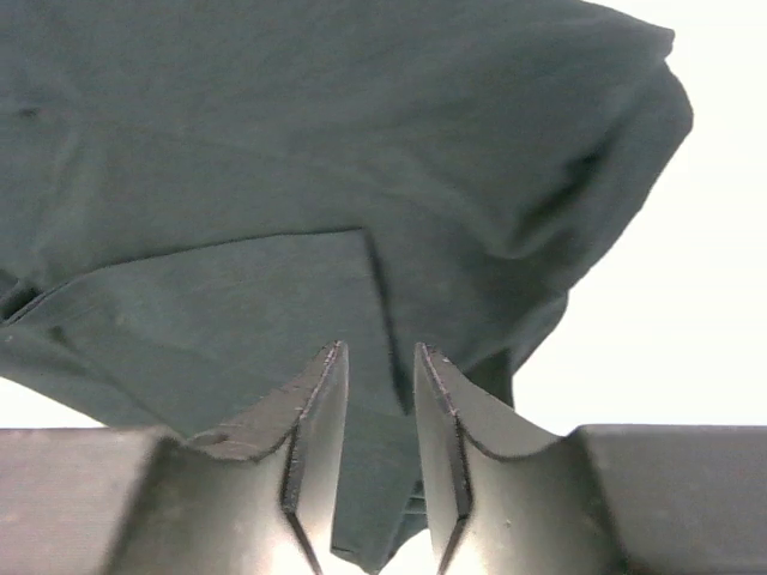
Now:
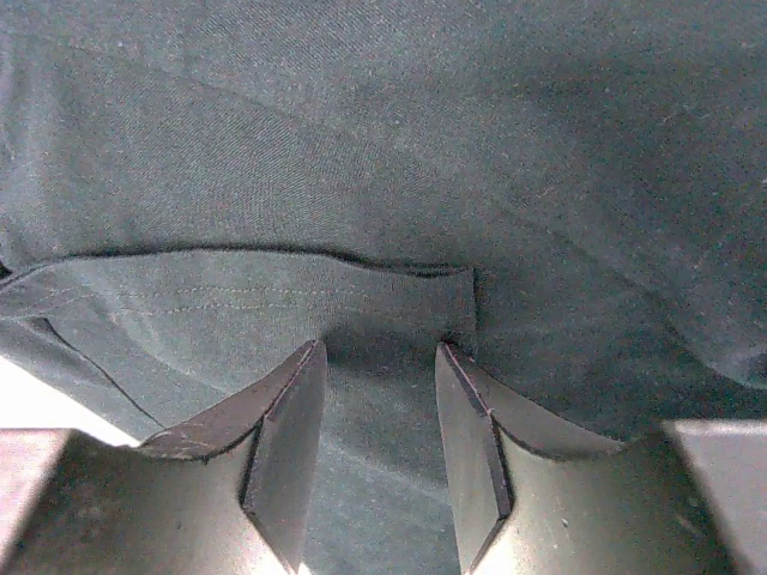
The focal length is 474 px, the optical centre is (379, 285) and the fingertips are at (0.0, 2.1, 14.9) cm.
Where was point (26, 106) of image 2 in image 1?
[80, 167]
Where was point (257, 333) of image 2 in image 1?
[237, 304]
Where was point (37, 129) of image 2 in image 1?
[85, 181]
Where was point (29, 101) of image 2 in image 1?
[83, 164]
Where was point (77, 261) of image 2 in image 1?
[105, 270]
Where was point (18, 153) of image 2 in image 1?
[65, 200]
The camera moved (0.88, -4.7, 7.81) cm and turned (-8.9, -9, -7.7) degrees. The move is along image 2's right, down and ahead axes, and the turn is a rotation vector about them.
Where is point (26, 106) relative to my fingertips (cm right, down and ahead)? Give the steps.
In image 1: (80, 167)
Lens distortion: small
Corrected for the turn = (80, 167) rotated by (8.9, 9, 7.7) degrees = (184, 64)
Shift in x = 184 - 26 = 158 px
Pixels from centre = 184 - 379 = -195 px
Depth = (focal length · move right - pixels from centre · move ahead) / shift = (474 · 0.88 - (-195) · 7.81) / 158 = (417.12 - (-1522.95)) / 158 = 1940.07 / 158 = 12.3 cm
Right of the camera ≈ -9.3 cm
Down from the camera ≈ -4.7 cm
From the fingertips = (right, down, depth) - fingertips = (-9.3, -4.7, 12.3) - (0.0, 2.1, 14.9) = (-9.3, -6.8, -2.6) cm
Between the fingers? no
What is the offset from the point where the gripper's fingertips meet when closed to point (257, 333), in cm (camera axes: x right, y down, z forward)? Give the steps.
In image 1: (237, 304)
Lens distortion: small
Corrected for the turn = (237, 304) rotated by (8.9, 9, 7.7) degrees = (318, 217)
Shift in y = 217 - 333 = -116 px
Pixels from centre = 217 - 285 = -68 px
Depth = (focal length · move down - pixels from centre · move ahead) / shift = (474 · (-4.7) - (-68) · 7.81) / (-116) = (-2227.8 - (-531.08)) / (-116) = -1696.72 / (-116) = 14.6 cm
Right of the camera = (x - centre x) · depth / focal length = (257 - 379) · 14.6 / 474 = -3.8 cm
Down from the camera = (y - centre y) · depth / focal length = (333 - 285) · 14.6 / 474 = 1.5 cm
From the fingertips = (right, down, depth) - fingertips = (-3.8, 1.5, 14.6) - (0.0, 2.1, 14.9) = (-3.8, -0.6, -0.3) cm
Between the fingers? maybe
